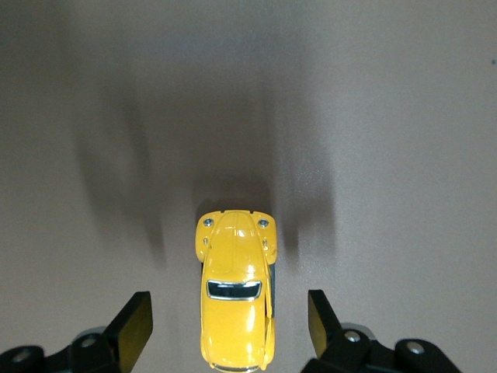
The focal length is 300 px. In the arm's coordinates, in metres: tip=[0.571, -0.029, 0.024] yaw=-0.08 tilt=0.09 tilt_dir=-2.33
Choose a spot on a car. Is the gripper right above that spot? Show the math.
Car: pixel (234, 295)
Where the gripper would land: (230, 297)
Gap right in the image ≈ 0.004 m
Gap up in the image ≈ 0.011 m
Image right, in the arm's axes = (cos(yaw), sin(yaw)) = (cos(-0.08), sin(-0.08)) = (0.997, -0.080)
Image up, in the arm's axes = (-sin(yaw), cos(yaw)) = (0.080, 0.997)
Move = gap right * image right + gap up * image up = 0.004 * (0.997, -0.080) + 0.011 * (0.080, 0.997) = (0.005, 0.011) m
Goal = tip + move = (0.571, -0.029) + (0.005, 0.011) = (0.576, -0.018) m
Distance to move = sqrt(0.005^2 + 0.011^2) = 0.012 m
Lined up (within 0.02 m)? 0.012 < 0.02, so yes
